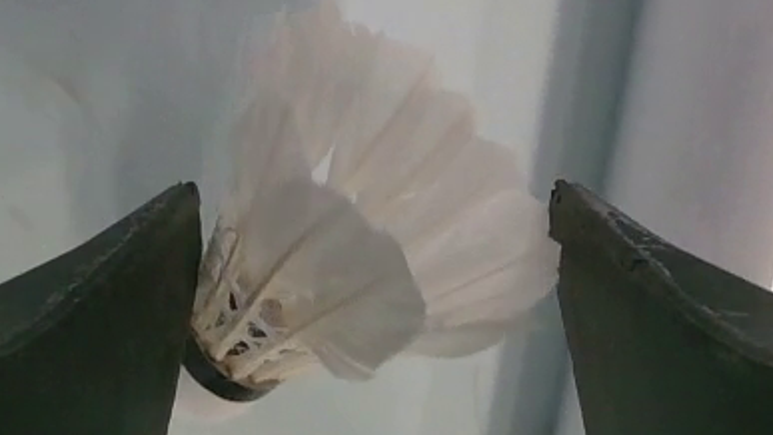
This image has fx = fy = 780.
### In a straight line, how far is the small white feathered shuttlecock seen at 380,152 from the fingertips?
approx 1.3 centimetres

